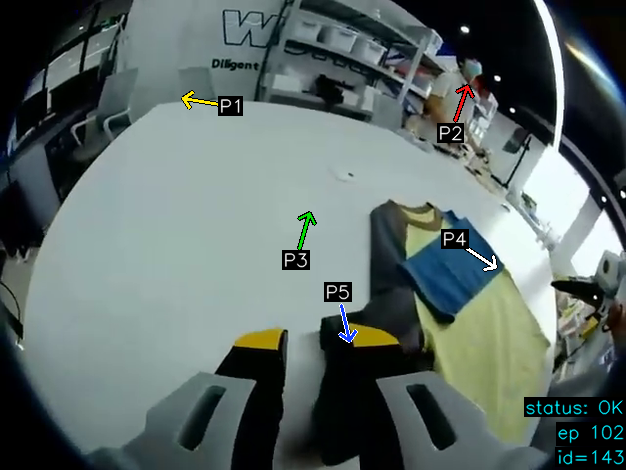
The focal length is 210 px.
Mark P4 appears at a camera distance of 28.4 centimetres.
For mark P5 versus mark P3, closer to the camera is mark P5.
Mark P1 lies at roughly 104.3 centimetres from the camera.
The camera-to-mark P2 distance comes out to 97.8 centimetres.
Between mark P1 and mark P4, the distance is 187.0 centimetres.
